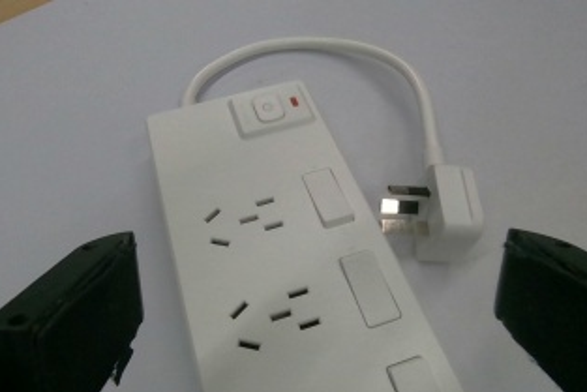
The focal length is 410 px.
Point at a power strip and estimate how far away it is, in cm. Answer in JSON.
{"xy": [291, 282], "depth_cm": 15.9}
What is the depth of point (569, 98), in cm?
24.0
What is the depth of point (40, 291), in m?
0.067
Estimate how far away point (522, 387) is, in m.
0.161
